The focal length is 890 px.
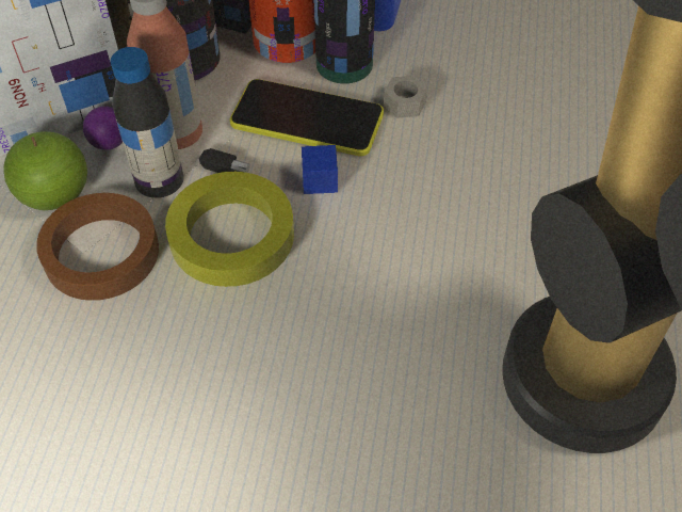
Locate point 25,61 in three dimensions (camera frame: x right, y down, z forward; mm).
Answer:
(-283, -174, 798)

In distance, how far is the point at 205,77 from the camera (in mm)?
930

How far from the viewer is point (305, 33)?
0.912 metres

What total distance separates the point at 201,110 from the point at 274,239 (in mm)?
202

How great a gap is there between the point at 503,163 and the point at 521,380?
0.848ft

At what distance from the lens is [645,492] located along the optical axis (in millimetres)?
662

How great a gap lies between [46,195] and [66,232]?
0.124ft

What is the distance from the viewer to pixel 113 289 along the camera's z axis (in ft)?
2.487

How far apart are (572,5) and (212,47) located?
0.411 meters

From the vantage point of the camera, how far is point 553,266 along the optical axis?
58.0 cm

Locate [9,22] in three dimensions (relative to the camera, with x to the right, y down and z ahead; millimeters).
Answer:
(-284, -199, 763)

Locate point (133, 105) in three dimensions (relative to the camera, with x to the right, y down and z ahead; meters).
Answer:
(-0.173, -0.126, 0.742)

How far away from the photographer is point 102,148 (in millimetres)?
853

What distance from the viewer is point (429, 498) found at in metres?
0.660

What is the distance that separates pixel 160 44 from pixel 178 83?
46 millimetres

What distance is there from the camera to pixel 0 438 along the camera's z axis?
2.263 feet

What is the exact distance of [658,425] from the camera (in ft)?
2.278
